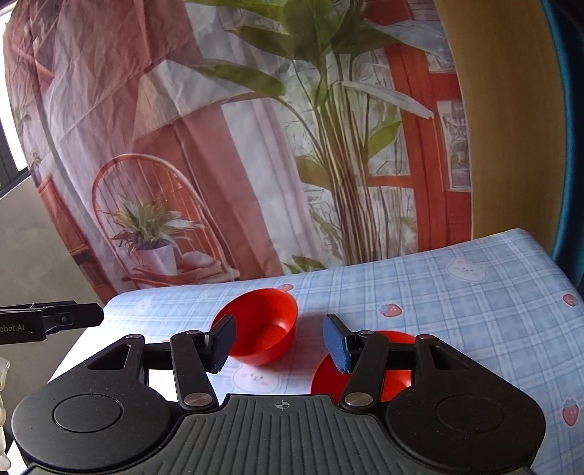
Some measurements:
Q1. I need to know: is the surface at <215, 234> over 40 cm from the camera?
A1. Yes.

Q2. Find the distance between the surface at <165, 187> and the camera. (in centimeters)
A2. 53.6 cm.

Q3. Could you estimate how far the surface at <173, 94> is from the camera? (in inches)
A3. 16.1 in.

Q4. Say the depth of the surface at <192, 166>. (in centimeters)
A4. 49.0 cm.

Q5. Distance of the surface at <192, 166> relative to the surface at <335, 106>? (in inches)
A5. 11.4 in.

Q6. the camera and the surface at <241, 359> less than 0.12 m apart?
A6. No.

